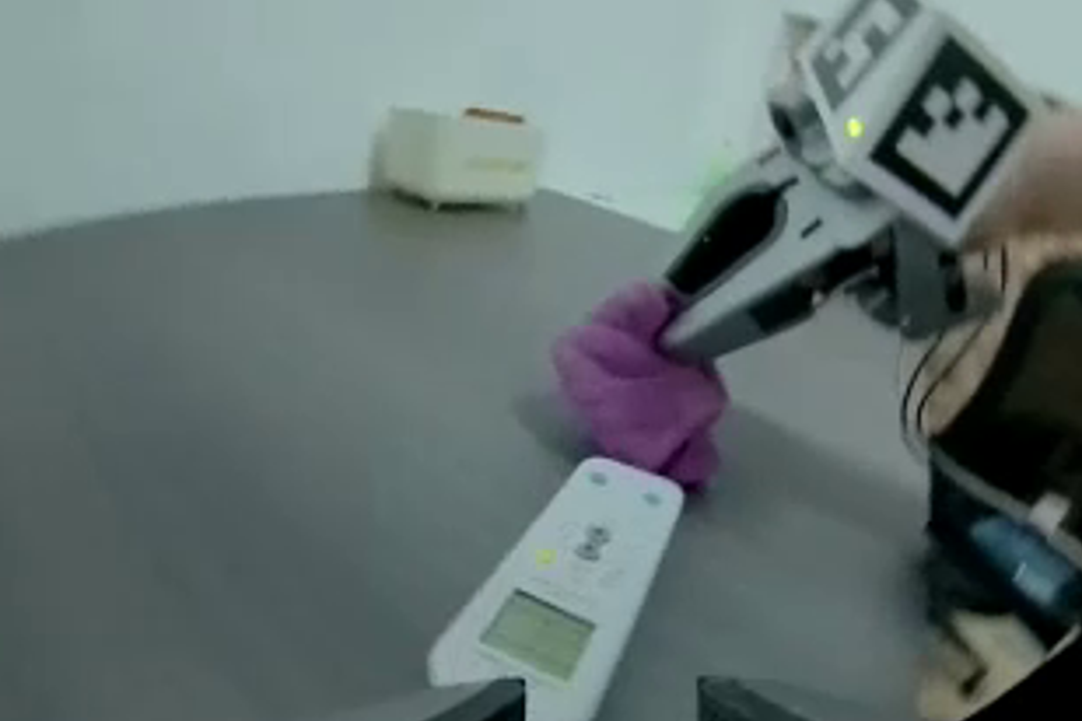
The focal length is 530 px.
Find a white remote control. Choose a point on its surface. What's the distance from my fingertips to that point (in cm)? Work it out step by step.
Where the fingertips would meet: at (638, 672), depth ≈ 11.0 cm
White remote control: at (569, 596), depth ≈ 17.2 cm
Forward = object depth − fingertip depth = 17.2 − 11.0 = 6.2 cm
Right of the fingertips ≈ -1.9 cm
Down from the fingertips ≈ 0.3 cm
Distance = √(forward² + right² + down²) = √(6.2² + (-1.9)² + 0.3²) = 6.5 cm
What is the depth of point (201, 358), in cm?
26.1
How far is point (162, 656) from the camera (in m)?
0.127
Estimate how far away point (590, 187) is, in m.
1.159
